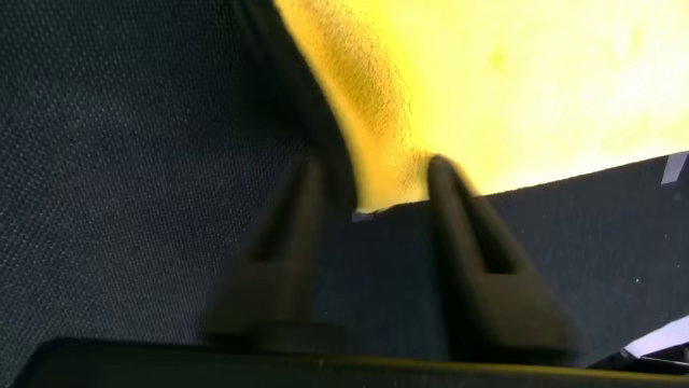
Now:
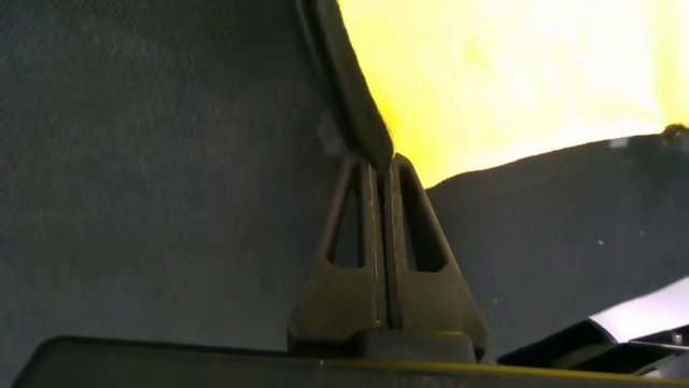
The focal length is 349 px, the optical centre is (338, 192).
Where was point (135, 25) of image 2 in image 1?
[107, 84]
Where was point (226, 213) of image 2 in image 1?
hidden
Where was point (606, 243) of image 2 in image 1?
[643, 280]
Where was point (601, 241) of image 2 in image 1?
[637, 279]
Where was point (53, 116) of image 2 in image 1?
out of view
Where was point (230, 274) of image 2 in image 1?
hidden
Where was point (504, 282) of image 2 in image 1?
hidden
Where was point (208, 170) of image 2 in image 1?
[210, 252]
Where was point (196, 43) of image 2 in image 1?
[191, 102]
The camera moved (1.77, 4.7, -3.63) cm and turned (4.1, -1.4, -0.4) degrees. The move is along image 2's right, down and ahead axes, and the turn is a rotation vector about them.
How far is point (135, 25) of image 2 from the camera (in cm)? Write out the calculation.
Same point in image 1: (107, 84)
Lens distortion: small
With the camera's turn undone = (107, 84) rotated by (-4.1, 1.4, 0.4) degrees = (124, 111)
Shift in y = 111 - 25 = 86 px
Pixels from centre = 111 - 192 = -81 px
Depth = (focal length × move down - pixels from centre × move ahead) / shift = (349 × 4.7 - (-81) × (-3.63)) / 86 = (1640.3 - 294.03) / 86 = 1346.27 / 86 = 15.7 cm
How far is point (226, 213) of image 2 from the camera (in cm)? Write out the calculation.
Same point in image 1: hidden, so can't triangulate
Depth by eye ≈ 19.3 cm
